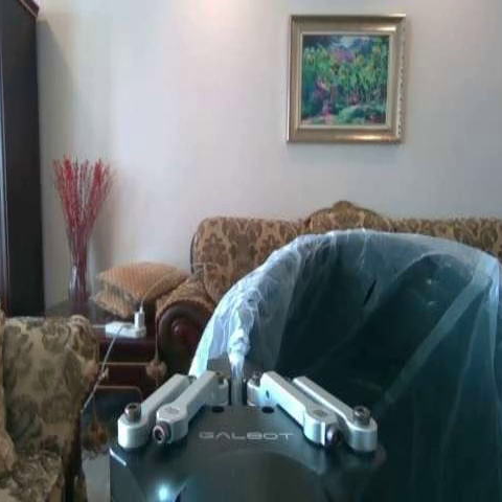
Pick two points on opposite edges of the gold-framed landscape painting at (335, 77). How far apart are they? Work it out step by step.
True span ≈ 81.1 cm
Opposite edges: (289, 77), (403, 79)
Span in the image = √((403 − 289)² + (79 − 77)²) = 114 px
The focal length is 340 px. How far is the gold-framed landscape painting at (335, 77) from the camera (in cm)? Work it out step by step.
Distance from the camera = focal length × true span ÷ span in the image = 340 × 81.1 ÷ 114 = 241.9 cm
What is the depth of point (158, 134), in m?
2.487
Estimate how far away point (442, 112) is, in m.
2.424
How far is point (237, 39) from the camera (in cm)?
244.5
